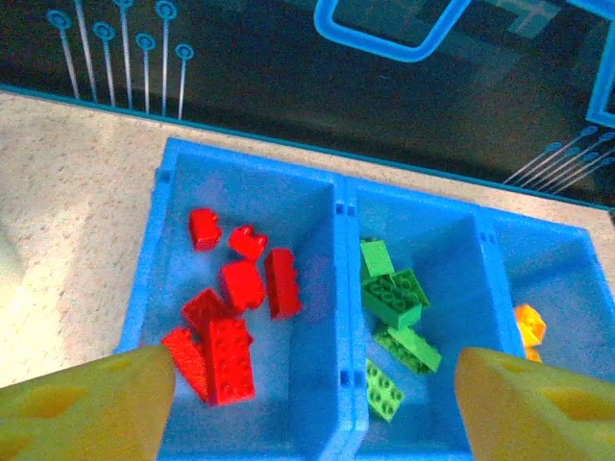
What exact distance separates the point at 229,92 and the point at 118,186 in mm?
161

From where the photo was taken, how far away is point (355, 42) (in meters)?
0.38

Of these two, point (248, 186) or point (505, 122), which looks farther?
point (505, 122)

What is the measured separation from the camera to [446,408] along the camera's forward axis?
13.76 inches

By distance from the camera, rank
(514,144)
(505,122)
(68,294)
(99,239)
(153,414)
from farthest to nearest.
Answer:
(514,144) → (505,122) → (99,239) → (68,294) → (153,414)

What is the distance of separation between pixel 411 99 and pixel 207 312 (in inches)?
13.12

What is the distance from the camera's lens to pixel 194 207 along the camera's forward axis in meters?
0.36

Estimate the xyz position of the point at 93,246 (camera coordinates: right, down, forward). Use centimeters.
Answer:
(-19.9, 1.5, 34.5)

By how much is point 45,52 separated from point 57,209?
16.7 centimetres

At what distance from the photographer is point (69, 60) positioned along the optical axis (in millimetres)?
383

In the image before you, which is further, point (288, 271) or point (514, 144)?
point (514, 144)

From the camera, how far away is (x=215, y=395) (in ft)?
0.92

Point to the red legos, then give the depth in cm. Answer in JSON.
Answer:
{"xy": [228, 312], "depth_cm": 33.0}

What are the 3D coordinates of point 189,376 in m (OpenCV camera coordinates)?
(-0.093, 0.116, 0.294)

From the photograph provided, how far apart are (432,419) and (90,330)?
1.077 ft

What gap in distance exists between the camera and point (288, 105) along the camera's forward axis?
448 millimetres

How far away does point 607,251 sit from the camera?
60.8 centimetres

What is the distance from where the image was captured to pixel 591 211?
642 millimetres
